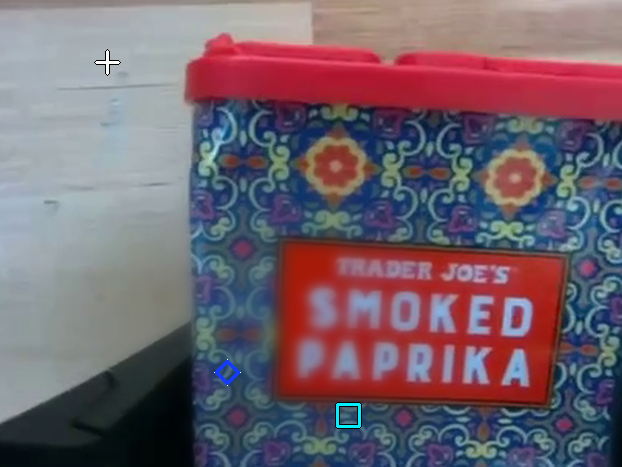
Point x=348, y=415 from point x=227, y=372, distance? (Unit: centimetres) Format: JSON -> {"value_cm": 1.7}
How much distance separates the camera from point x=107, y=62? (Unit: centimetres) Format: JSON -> {"value_cm": 9.9}
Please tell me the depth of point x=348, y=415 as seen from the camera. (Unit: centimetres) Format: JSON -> {"value_cm": 6.5}
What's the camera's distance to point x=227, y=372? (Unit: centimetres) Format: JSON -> {"value_cm": 6.5}
